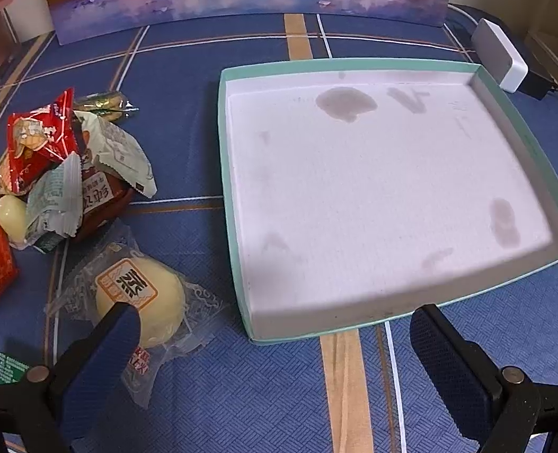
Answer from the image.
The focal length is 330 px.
What's the camera depth reading for point x=18, y=254?

Looks like 21.9cm.

Q: distance between point x=32, y=234 and point x=394, y=287?

Straight line: 26.7cm.

Between point x=492, y=365 and the teal tray at x=230, y=207, which is nearer the lens?

Point x=492, y=365 is in front.

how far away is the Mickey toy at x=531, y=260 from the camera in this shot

I can't answer that: there isn't a Mickey toy in the photo.

